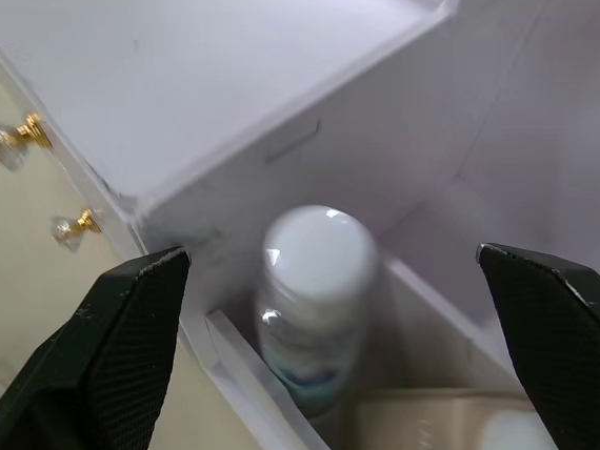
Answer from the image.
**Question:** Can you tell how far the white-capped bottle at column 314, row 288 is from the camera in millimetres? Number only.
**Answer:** 87

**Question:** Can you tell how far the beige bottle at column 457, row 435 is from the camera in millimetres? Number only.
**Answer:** 101

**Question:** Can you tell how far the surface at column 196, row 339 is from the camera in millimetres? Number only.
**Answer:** 143

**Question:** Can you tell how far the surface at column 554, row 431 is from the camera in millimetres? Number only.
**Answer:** 74

